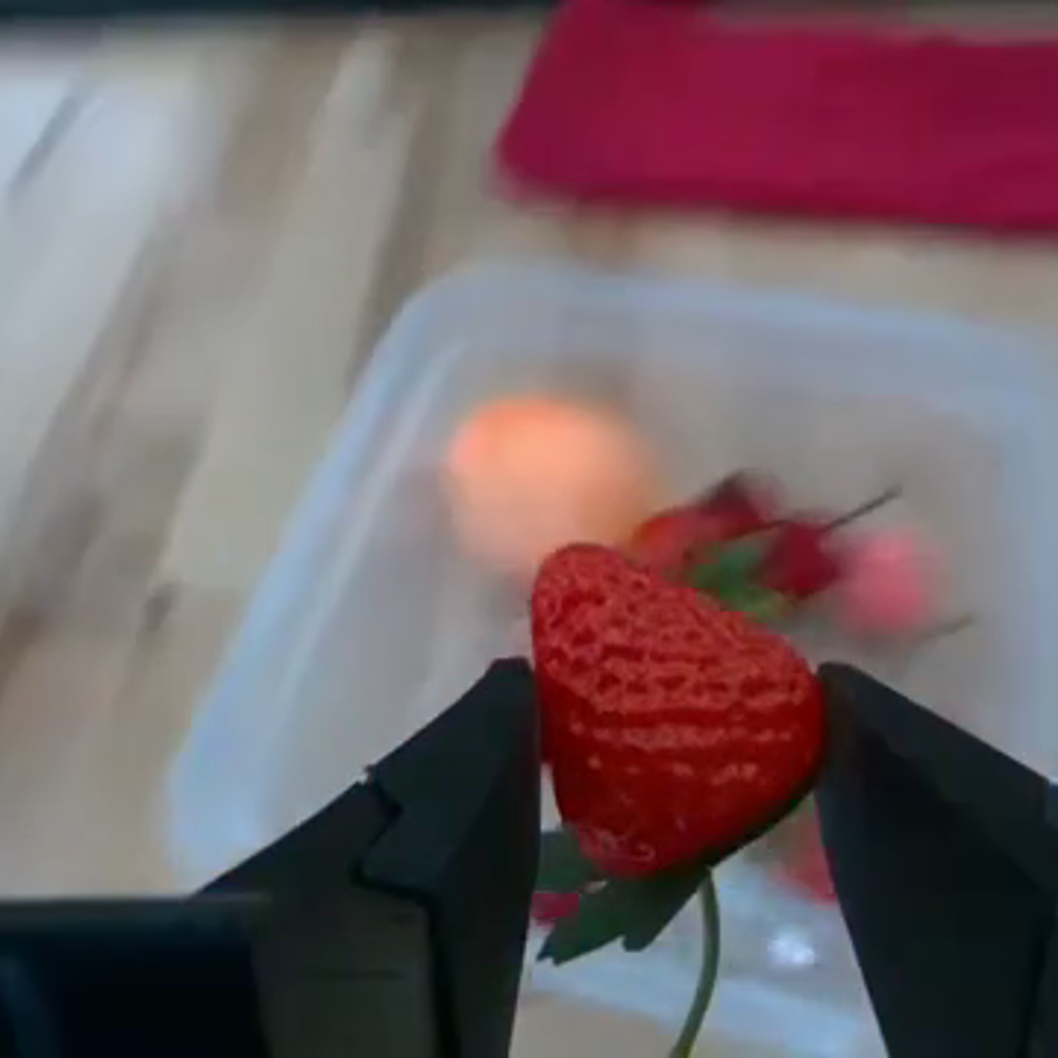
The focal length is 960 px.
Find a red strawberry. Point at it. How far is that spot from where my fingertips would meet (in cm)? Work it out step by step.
Where the fingertips would meet: at (675, 704), depth ≈ 11.0 cm
Red strawberry: at (680, 692), depth ≈ 10.1 cm
Forward = object depth - fingertip depth = 10.1 - 11.0 = -0.9 cm
Right of the fingertips ≈ 0.0 cm
Down from the fingertips ≈ -0.3 cm
Total distance = sqrt(forward^2 + right^2 + down^2) = sqrt((-0.9)^2 + 0.0^2 + (-0.3)^2) = 0.9 cm
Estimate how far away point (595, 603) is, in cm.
11.2
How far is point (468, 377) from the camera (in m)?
0.359
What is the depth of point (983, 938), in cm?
6.6
